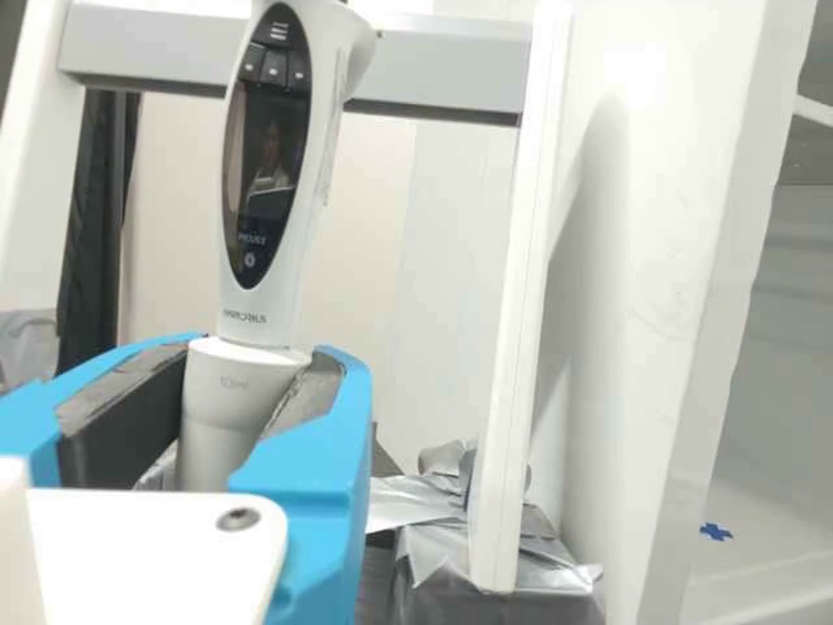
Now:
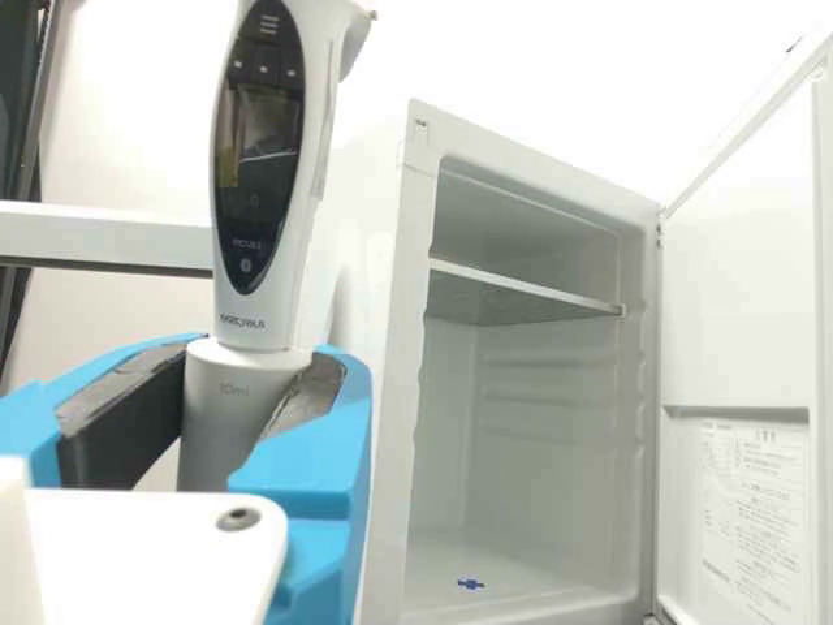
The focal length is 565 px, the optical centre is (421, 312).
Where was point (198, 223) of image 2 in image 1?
[399, 24]
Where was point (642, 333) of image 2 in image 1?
out of view
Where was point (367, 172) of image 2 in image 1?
out of view
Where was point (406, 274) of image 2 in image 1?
[764, 114]
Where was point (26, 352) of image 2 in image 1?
[146, 191]
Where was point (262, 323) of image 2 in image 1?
moved
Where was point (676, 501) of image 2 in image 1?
out of view
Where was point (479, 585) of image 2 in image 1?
[725, 533]
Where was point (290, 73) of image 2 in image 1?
moved
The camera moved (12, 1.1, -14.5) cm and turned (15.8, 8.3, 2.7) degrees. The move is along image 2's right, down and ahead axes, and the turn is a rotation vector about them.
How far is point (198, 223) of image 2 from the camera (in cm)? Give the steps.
Match in image 1: (399, 24)
Lens distortion: small
Without the rotation = (399, 24) rotated by (-15.8, -8.3, -2.7) degrees = (312, 200)
Parallax in x = 312 - 198 = 114 px
Pixels from centre = 312 - 421 = -109 px
Depth = (focal length * move right - pixels from centre * move ahead) / parallax = (565 * 12 - (-109) * (-14.5)) / 114 = (6780 - 1580.5) / 114 = 5199.5 / 114 = 45.6 cm
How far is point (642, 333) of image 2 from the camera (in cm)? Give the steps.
Match in image 1: out of view, so can't triangulate
Estimated depth ~ 58.6 cm
